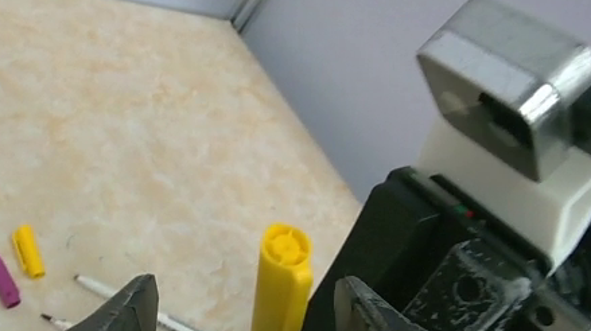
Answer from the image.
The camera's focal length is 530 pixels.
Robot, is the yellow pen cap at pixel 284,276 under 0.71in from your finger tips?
Nope
